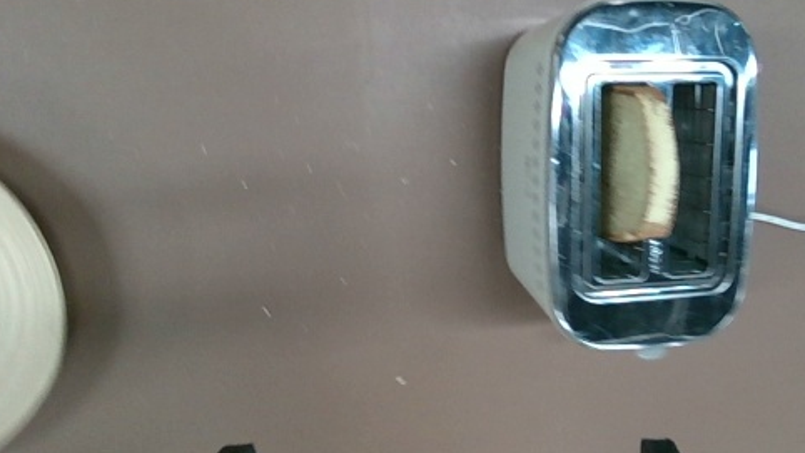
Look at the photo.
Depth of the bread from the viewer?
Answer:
42.1 cm
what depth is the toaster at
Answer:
48.4 cm
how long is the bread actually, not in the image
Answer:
10.3 cm
